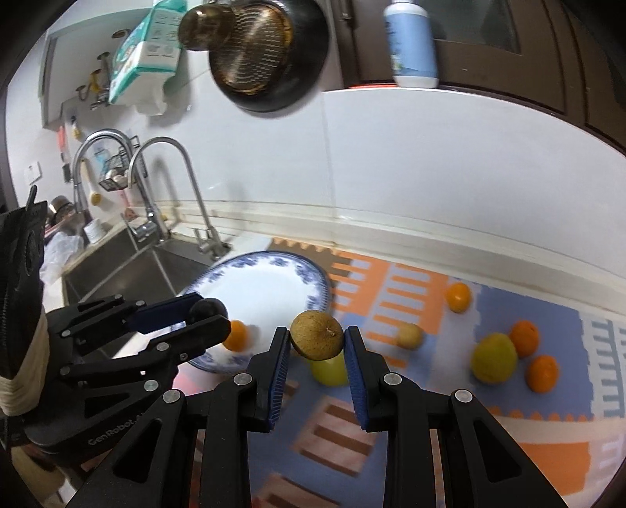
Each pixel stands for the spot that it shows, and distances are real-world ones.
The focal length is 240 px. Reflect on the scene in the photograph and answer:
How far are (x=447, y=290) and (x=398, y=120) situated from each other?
22.2cm

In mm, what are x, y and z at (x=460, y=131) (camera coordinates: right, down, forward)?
(174, -167, 219)

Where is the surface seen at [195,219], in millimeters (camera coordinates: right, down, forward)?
(-325, -134, 579)

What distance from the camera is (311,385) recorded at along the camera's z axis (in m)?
0.212

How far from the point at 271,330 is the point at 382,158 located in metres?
0.263

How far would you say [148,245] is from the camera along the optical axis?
57.7 cm

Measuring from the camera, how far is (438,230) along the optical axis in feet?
1.027

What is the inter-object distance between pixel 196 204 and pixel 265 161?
284 mm

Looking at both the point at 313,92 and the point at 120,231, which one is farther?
the point at 120,231

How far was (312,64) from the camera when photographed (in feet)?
0.760

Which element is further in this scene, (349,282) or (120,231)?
(120,231)

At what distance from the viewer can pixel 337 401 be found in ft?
0.641

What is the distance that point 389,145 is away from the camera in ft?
0.916

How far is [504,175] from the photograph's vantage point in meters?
0.219

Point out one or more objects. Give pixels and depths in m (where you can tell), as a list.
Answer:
- big yellow fruit [494, 357]: 0.158 m
- green fruit [331, 369]: 0.191 m
- brown fruit [317, 335]: 0.111 m
- mat [445, 366]: 0.204 m
- small orange [235, 336]

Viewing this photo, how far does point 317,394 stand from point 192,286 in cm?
25.4

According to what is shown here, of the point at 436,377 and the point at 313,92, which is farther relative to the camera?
the point at 313,92

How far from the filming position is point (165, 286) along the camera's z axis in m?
0.406
